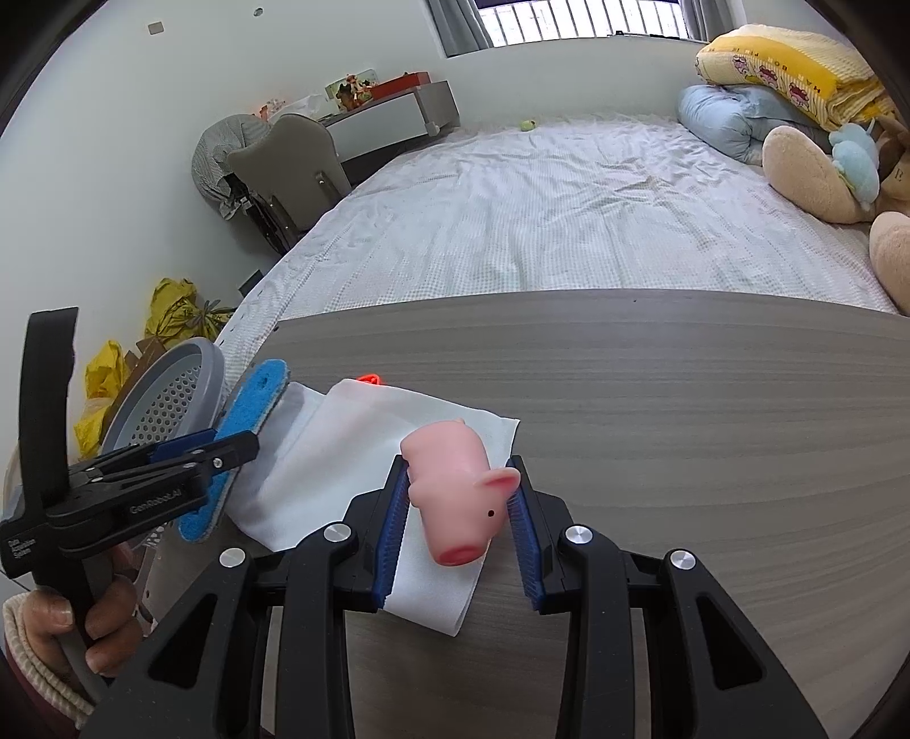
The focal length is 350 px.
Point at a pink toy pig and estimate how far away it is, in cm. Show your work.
Position in the image: (459, 496)
Edge pixels: (415, 506), (514, 468)
Span in pixels = sqrt((514 - 415)**2 + (506 - 468)**2) = 106 px
True span ~ 3.2 cm
Distance = focal length * true span / span in pixels = 350 * 3.2 / 106 = 10.6 cm
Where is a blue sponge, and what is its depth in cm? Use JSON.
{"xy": [257, 396], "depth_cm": 21.0}
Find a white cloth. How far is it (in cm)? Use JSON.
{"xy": [330, 447], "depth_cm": 18.5}
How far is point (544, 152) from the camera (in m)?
0.765
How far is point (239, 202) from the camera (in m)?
1.132
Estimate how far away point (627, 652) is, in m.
0.040
